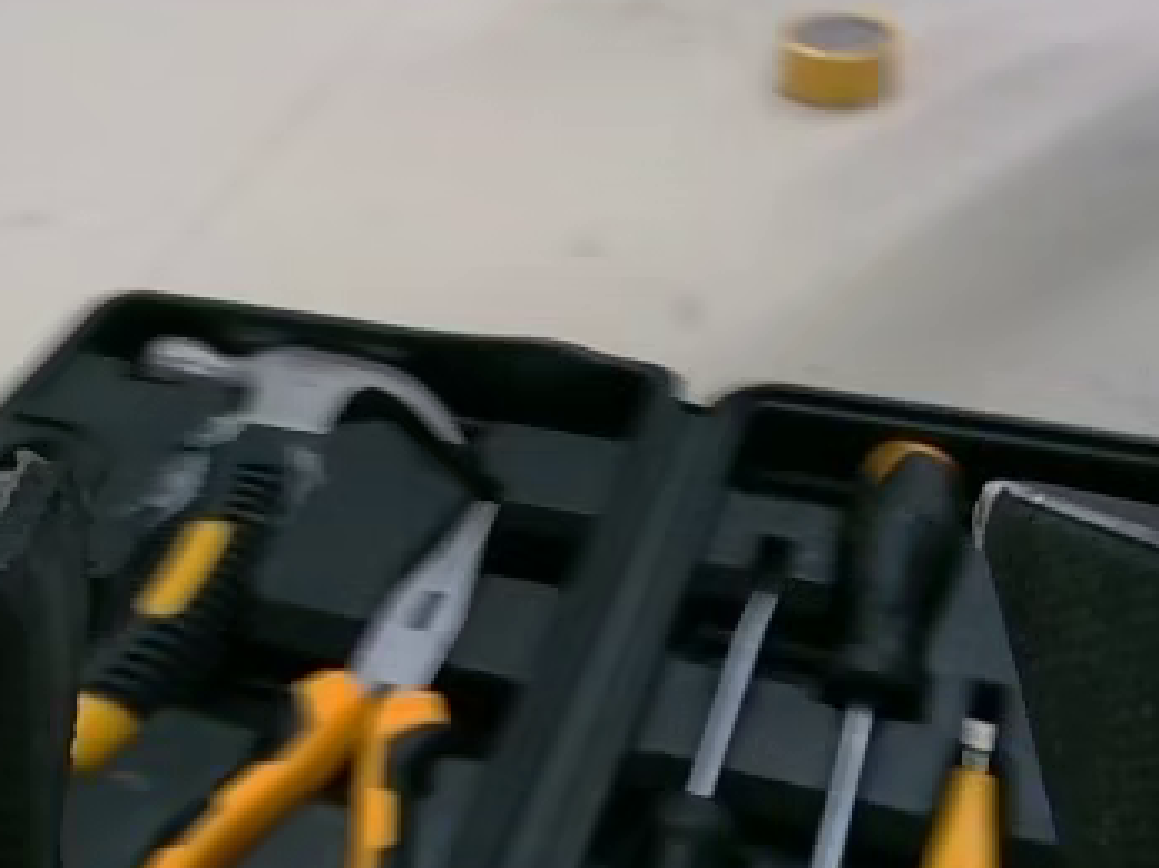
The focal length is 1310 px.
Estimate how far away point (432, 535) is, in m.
0.315
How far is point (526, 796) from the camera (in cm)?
25.7
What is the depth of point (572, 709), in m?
0.274
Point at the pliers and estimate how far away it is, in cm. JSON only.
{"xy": [372, 722], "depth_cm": 27.3}
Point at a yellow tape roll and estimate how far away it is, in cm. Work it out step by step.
Pixel: (840, 55)
Endpoints: (779, 61), (896, 61)
Span in pixels = 896 - 779 = 117 px
Physical span: about 4.5 cm
Distance = focal length * physical span / span in pixels = 1310 * 4.5 / 117 = 50.4 cm
